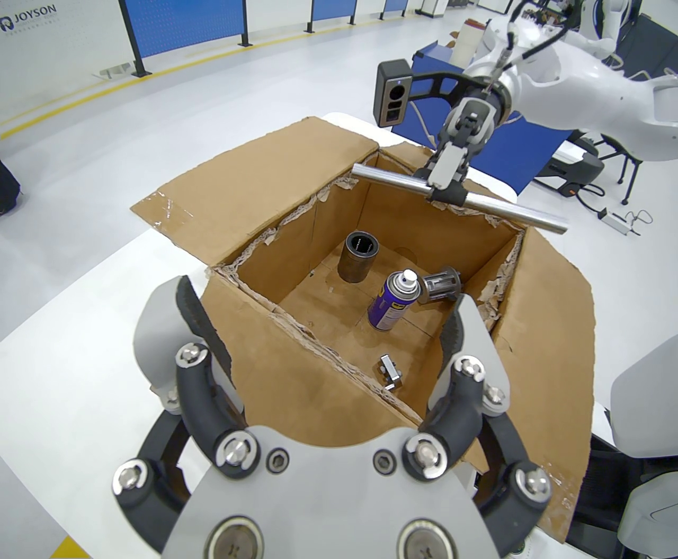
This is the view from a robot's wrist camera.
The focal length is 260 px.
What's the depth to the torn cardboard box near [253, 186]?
The depth is 26.9 centimetres.
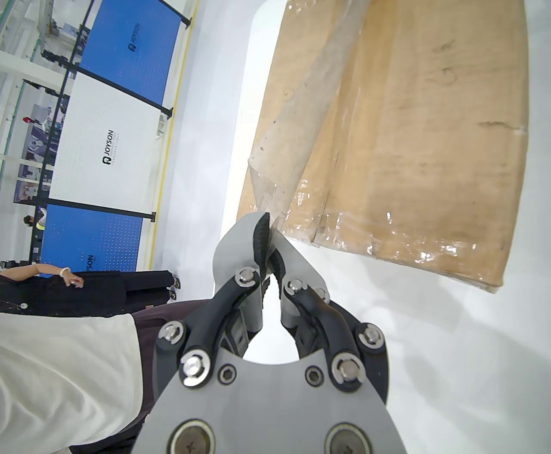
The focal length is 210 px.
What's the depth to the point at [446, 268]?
The depth is 12.3 centimetres.
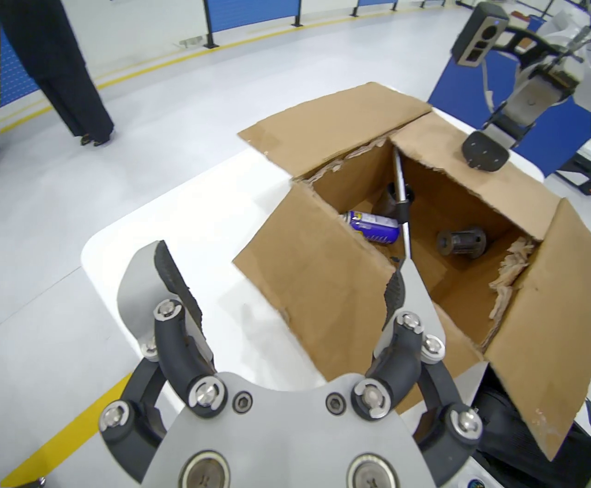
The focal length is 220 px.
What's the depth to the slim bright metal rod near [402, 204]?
The depth is 34.5 centimetres.
